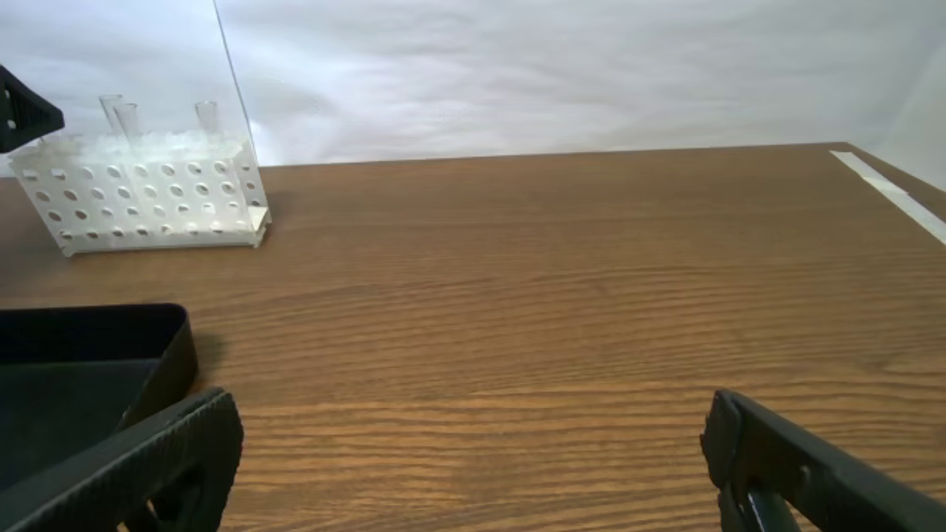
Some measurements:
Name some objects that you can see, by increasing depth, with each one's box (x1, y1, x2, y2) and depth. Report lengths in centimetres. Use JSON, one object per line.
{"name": "black plastic tray", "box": [0, 304, 197, 492], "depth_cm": 32.0}
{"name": "clear glass test tube", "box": [115, 103, 142, 148], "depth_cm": 40.1}
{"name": "white test tube rack", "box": [10, 96, 270, 257], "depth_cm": 40.7}

